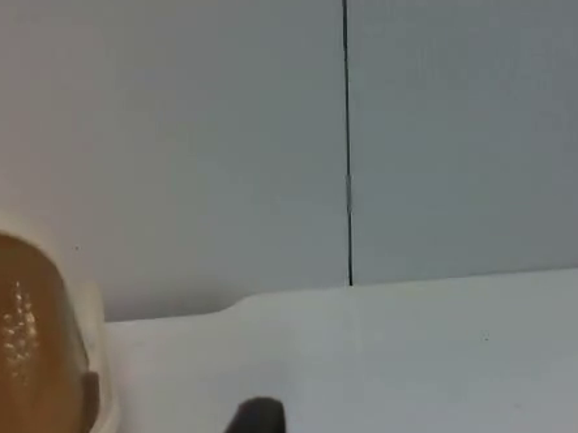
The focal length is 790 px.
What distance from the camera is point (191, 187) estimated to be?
2.679 feet

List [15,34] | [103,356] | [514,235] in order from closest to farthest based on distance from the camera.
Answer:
[103,356] < [15,34] < [514,235]

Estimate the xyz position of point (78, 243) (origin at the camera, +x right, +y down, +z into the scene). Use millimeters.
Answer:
(-221, 28, 850)

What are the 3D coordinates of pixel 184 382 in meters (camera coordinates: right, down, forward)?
(-0.102, 0.163, 0.780)

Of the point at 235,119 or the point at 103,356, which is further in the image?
the point at 235,119

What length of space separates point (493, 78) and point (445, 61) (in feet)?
0.17

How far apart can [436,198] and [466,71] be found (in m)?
0.15

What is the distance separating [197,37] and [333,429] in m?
0.38

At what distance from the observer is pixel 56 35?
0.72m

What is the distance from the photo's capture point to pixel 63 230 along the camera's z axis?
2.753 feet

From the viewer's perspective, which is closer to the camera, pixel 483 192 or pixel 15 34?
pixel 15 34

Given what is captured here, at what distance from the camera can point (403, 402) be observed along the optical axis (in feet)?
2.42

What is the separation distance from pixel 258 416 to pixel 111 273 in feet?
2.59

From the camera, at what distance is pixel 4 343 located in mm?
533

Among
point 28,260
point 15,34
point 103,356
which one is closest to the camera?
point 28,260

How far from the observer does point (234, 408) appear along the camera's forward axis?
747 millimetres

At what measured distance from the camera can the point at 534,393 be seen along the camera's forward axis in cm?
74.0

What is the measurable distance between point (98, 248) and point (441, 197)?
1.209 feet

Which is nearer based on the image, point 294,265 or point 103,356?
point 103,356

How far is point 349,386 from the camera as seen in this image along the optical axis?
762 millimetres

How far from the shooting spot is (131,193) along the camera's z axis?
819 millimetres

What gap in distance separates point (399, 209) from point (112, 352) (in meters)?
0.34

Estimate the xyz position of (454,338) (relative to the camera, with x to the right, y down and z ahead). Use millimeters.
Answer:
(171, 126, 812)
